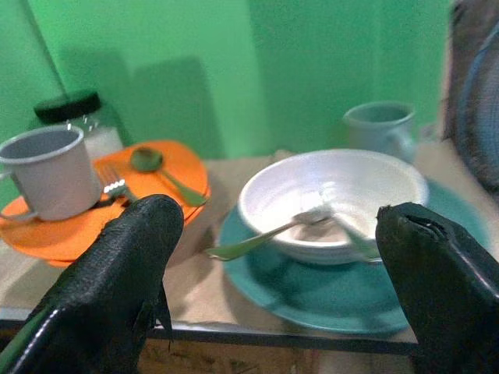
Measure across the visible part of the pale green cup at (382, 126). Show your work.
Actual span ≈ 8.5 cm
Opposite edges: (344, 116), (411, 134)
Apparent span = sqrt((411 - 344)^2 + (134 - 116)^2) = 69 px
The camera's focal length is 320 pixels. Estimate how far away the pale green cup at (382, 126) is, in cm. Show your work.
Distance = focal length * actual span / apparent span = 320 * 8.5 / 69 = 39.4 cm
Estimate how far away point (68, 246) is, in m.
0.30
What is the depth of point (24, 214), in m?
0.33
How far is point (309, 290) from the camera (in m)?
0.26
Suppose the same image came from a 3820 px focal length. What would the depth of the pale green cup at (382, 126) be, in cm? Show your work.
Distance = focal length * actual span / apparent span = 3820 * 8.5 / 69 = 470.6 cm
